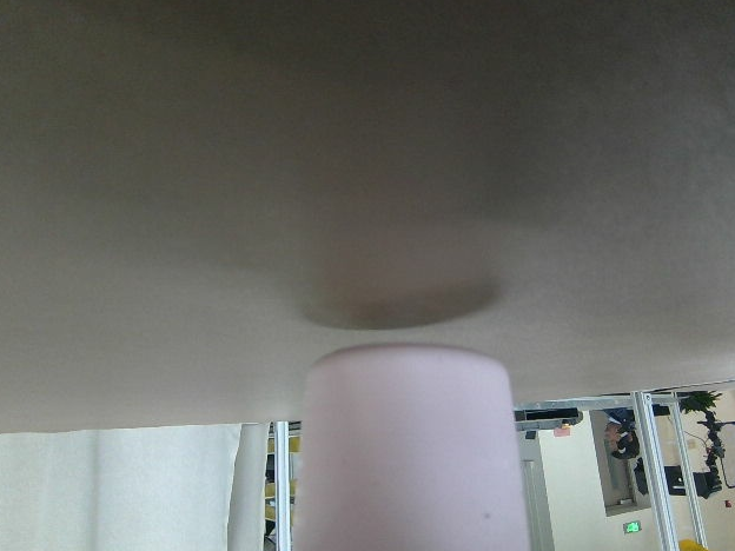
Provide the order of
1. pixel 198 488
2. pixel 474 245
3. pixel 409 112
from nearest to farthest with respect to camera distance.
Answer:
pixel 409 112
pixel 474 245
pixel 198 488

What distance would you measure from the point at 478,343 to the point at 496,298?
7.4 cm

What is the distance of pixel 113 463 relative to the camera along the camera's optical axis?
3.958ft

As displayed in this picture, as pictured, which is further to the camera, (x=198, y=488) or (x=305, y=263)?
(x=198, y=488)

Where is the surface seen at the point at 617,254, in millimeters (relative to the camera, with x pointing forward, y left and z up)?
(112, -51, 4)

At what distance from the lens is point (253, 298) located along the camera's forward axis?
128 mm

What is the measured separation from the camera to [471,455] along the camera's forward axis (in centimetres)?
11.7

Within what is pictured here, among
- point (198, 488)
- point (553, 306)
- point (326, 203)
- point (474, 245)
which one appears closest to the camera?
point (326, 203)

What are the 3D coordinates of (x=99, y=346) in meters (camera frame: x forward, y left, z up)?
(0.175, 0.086, -0.023)

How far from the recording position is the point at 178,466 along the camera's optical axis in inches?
50.11

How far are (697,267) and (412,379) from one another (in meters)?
0.071

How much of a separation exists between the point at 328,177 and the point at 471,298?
7.9cm

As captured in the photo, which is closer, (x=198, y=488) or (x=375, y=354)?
(x=375, y=354)

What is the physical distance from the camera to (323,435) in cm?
12.3

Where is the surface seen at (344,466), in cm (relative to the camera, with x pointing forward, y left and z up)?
(11.6, 0.5, -4.1)

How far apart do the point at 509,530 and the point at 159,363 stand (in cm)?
15.1

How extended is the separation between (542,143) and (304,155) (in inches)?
1.12

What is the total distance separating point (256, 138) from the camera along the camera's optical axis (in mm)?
61

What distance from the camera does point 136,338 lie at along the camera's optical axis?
166mm

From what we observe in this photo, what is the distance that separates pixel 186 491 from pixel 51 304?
1.304 m

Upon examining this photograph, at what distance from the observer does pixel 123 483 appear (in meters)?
1.204

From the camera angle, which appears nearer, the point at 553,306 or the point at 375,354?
the point at 375,354

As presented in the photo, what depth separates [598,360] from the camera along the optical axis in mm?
303
